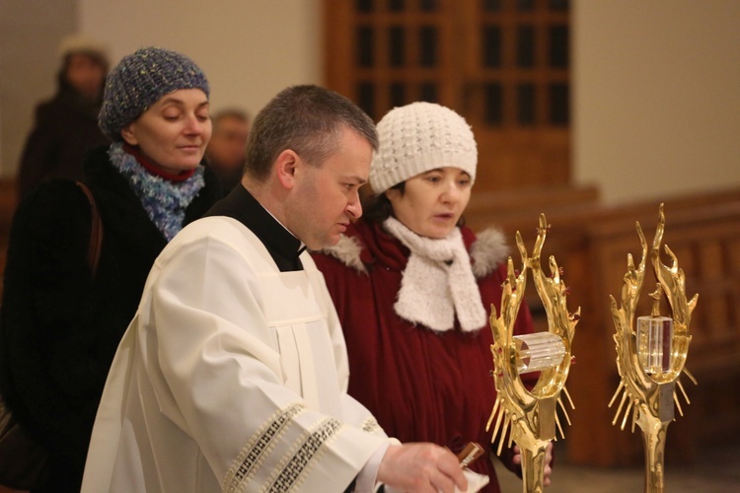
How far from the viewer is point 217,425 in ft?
12.3

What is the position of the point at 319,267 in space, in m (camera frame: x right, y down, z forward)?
(-0.12, 0.05, 5.23)

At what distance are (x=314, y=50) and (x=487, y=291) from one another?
14628mm

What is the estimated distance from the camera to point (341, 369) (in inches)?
180

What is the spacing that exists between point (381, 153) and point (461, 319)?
490mm

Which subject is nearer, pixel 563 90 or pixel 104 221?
pixel 104 221

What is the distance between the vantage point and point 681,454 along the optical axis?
1144 centimetres

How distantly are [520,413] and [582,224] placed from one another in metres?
7.34

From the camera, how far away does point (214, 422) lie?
3752 millimetres

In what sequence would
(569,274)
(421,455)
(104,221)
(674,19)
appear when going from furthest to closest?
1. (674,19)
2. (569,274)
3. (104,221)
4. (421,455)

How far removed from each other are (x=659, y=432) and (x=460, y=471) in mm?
522

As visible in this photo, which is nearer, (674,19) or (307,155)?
(307,155)

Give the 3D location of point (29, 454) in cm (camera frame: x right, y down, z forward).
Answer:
(-79, 48, 500)

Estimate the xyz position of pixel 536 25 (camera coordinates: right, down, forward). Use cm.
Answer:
(154, -205, 2000)

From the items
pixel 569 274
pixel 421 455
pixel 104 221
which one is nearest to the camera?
pixel 421 455

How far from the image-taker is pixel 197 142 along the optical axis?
5.23m

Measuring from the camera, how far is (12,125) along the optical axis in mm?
16375

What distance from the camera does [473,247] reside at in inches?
214

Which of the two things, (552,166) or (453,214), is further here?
(552,166)

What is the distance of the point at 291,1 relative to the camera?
63.8 ft

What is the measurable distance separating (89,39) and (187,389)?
303 inches

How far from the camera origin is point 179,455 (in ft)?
13.4

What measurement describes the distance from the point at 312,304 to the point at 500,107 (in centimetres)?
1618
